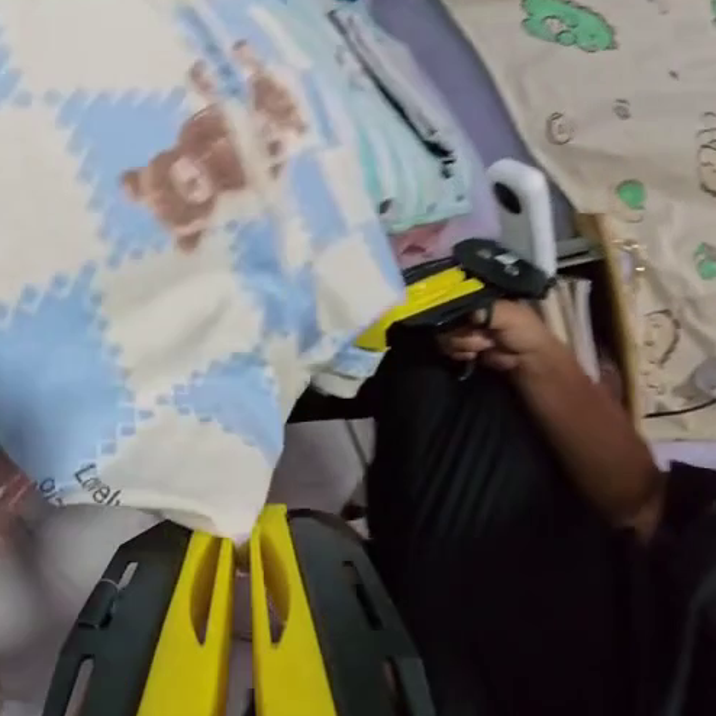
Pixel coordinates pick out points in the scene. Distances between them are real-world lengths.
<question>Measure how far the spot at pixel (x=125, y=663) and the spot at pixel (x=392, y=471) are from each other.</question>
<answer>32.4 centimetres</answer>
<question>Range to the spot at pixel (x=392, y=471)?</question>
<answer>36.2 centimetres</answer>
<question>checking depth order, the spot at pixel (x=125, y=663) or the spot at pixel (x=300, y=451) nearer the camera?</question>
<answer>the spot at pixel (x=125, y=663)</answer>
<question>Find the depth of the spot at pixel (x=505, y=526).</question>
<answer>32.2 centimetres</answer>
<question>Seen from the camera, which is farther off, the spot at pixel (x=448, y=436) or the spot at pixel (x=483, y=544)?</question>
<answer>the spot at pixel (x=448, y=436)</answer>
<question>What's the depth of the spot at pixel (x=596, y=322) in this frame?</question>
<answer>78.0 centimetres</answer>
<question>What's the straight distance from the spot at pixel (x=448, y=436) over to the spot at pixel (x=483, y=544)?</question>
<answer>9.9 centimetres</answer>
